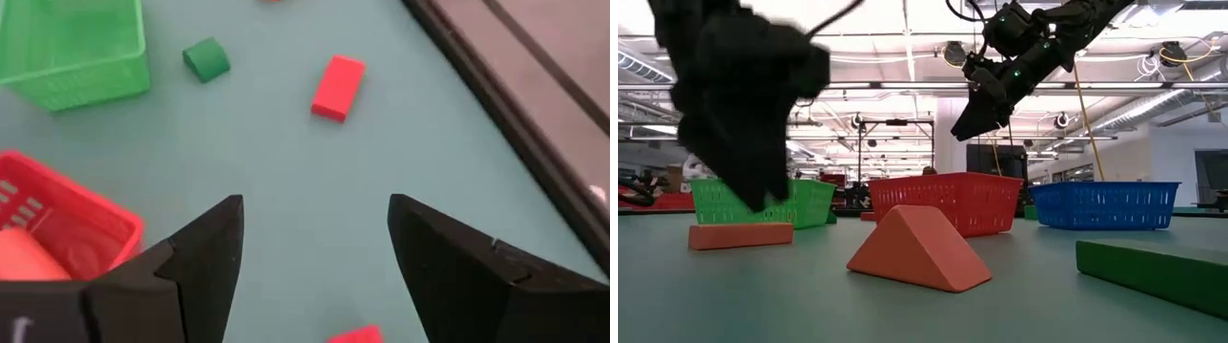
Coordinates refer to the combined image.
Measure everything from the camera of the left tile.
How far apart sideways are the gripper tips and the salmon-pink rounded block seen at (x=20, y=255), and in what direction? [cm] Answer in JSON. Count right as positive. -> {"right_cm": -16.8}
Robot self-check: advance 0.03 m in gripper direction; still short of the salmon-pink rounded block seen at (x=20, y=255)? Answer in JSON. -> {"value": true}
